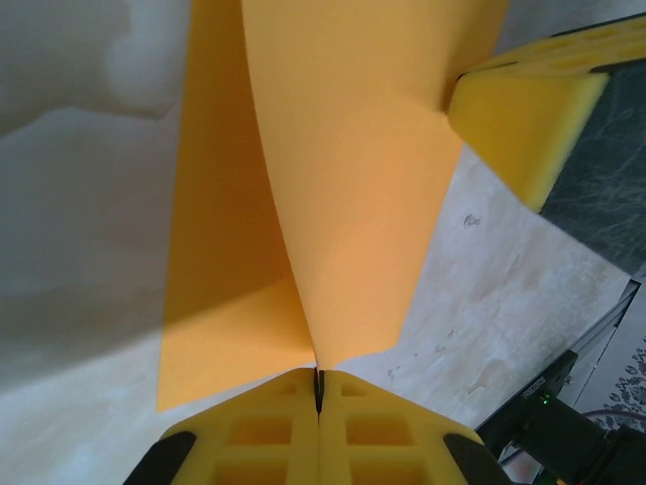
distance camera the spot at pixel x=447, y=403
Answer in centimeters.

It's about 26.1 centimeters away.

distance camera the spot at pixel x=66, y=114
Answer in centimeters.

It's about 6.8 centimeters away.

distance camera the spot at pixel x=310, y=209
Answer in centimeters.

It's about 10.9 centimeters away.

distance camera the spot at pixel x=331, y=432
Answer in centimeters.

It's about 6.3 centimeters away.

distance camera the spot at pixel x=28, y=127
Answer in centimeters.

It's about 6.5 centimeters away.

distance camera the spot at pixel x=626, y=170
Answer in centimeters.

It's about 9.2 centimeters away.

